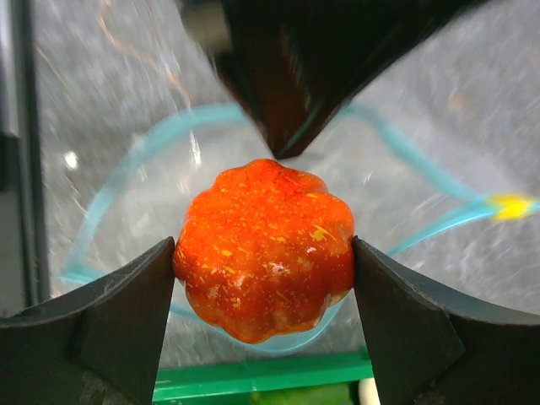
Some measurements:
I need the actual distance from point column 276, row 226 to point column 315, row 170, not the on-screen one. No need to be exact. Tell me briefly.
=> Just about 23 cm.
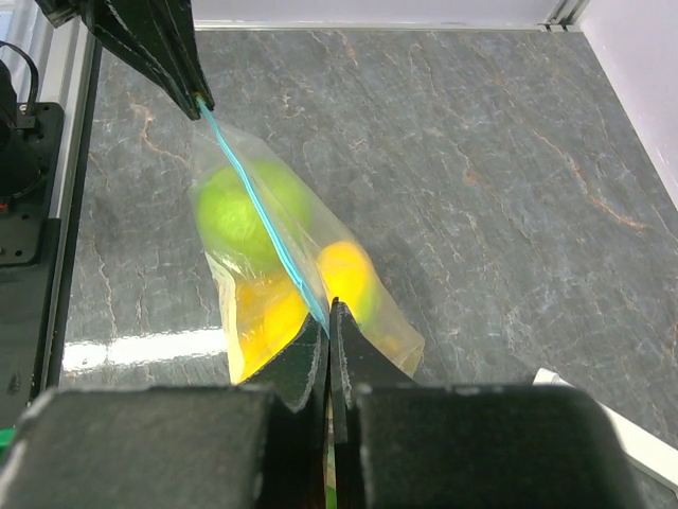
I need the actual distance from point column 525, row 91 to point column 350, row 173, not the on-screen one. No need to be exact. Tell me briefly.
=> Just about 30 cm.
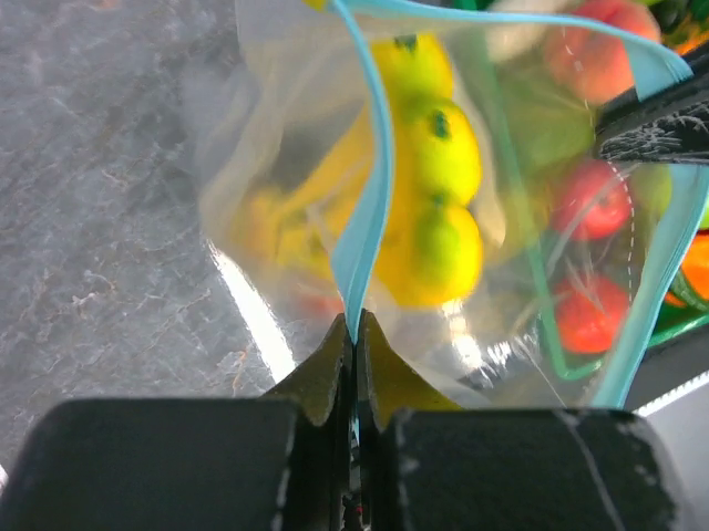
I need the actual distance from point column 557, row 43 to point column 67, row 332, not the on-screen one. No need to be exact. Tell me briefly.
=> Just about 48 cm.
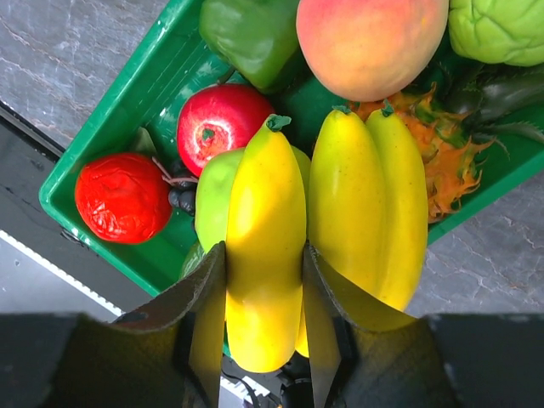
I need the actual distance from point column 182, row 304 to point column 32, row 301, not the on-screen one. No need to be exact. Tell me briefly.
=> Just about 44 cm.
